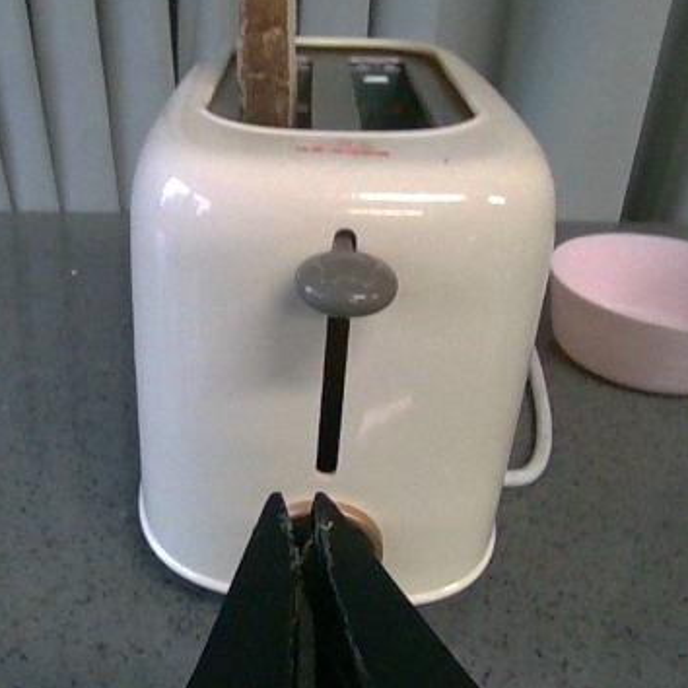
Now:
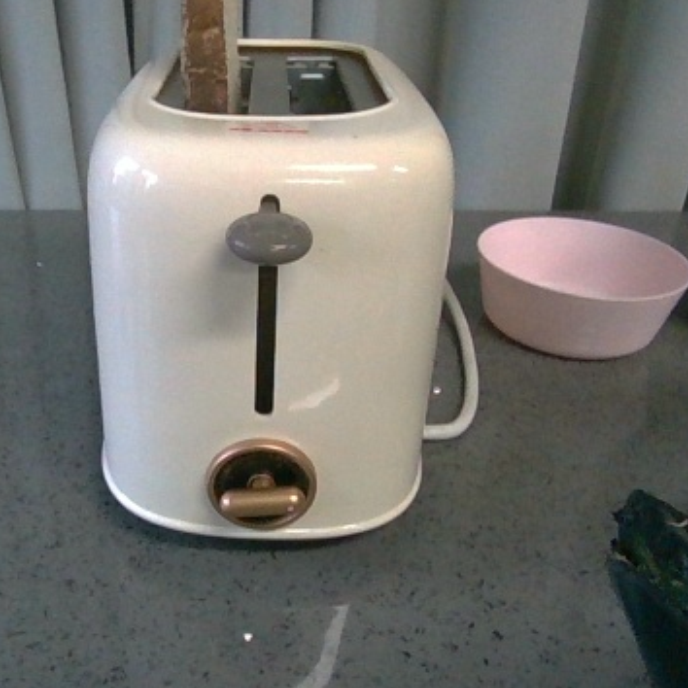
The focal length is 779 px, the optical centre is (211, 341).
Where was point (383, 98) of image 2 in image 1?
[467, 111]
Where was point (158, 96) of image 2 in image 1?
[210, 104]
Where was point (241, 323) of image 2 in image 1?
[306, 374]
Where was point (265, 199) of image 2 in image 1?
[339, 234]
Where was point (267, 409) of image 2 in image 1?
[330, 467]
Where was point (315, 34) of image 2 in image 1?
[373, 28]
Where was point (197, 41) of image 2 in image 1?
[256, 43]
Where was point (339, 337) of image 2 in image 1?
[416, 390]
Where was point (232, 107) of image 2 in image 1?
[291, 117]
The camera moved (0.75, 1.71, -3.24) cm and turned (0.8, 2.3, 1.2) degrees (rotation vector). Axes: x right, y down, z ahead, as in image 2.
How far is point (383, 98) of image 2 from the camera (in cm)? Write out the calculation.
Same point in image 1: (467, 111)
Lens distortion: small
With the camera's turn undone = (467, 111) rotated by (-0.8, -2.3, -1.2) degrees = (427, 121)
Parallax in x = 427 - 383 = 44 px
Pixels from centre = 427 - 211 = 216 px
Depth = (focal length × move right - pixels from centre × move ahead) / parallax = (779 × 0.75 - 216 × (-3.24)) / 44 = (584.25 - (-699.84)) / 44 = 1284.09 / 44 = 29.2 cm
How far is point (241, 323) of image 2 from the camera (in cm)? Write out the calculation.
Same point in image 1: (306, 374)
Lens distortion: small
With the camera's turn undone = (306, 374) rotated by (-0.8, -2.3, -1.2) degrees = (275, 383)
Parallax in y = 383 - 323 = 60 px
Pixels from centre = 383 - 341 = 42 px
Depth = (focal length × move down - pixels from centre × move ahead) / parallax = (779 × 1.71 - 42 × (-3.24)) / 60 = (1332.09 - (-136.08)) / 60 = 1468.17 / 60 = 24.5 cm
